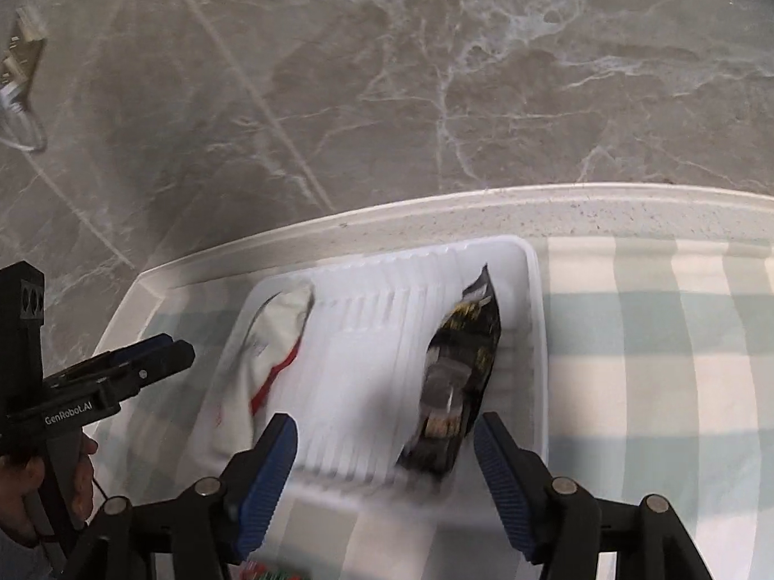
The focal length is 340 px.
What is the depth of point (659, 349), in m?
0.176
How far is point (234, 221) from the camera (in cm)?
34.6
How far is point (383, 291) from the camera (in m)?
0.304
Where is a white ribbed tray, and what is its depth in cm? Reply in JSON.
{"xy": [349, 391], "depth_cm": 26.3}
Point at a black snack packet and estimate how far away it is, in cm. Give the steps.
Position in the image: (462, 348)
Opposite edges: (426, 362), (488, 379)
Apparent span = sqrt((488 - 426)^2 + (379 - 362)^2) = 64 px
Physical span: about 4.0 cm
Distance from the camera = focal length * physical span / apparent span = 340 * 4.0 / 64 = 21.2 cm
